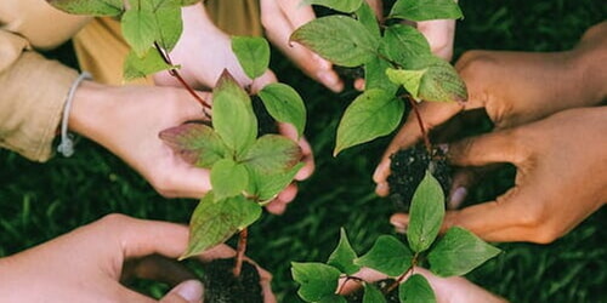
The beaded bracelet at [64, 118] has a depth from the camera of 107.0 cm.
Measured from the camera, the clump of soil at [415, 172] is 101.9 cm away.
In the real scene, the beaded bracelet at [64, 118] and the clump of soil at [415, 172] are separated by 27.3 cm, point to point.
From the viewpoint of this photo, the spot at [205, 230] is 86.0 cm away.
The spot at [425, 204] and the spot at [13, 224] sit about 44.5 cm from each other.
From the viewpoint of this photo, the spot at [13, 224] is 118.5 cm away.
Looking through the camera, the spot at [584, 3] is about 123.7 cm away.
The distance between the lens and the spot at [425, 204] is 87.9 cm.
